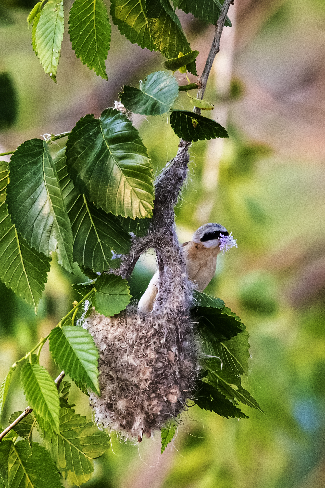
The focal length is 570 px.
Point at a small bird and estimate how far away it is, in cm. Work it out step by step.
Pixel: (195, 260)
Edges: (140, 310), (227, 231)
Span in pixels = √((227 − 140)² + (310 − 231)²) = 118 px
Physical span ≈ 9.9 cm
Depth = focal length × physical span / span in pixels = 570 × 9.9 / 118 = 47.8 cm
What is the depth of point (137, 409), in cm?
37.1
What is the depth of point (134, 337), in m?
0.373
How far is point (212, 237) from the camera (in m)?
0.481
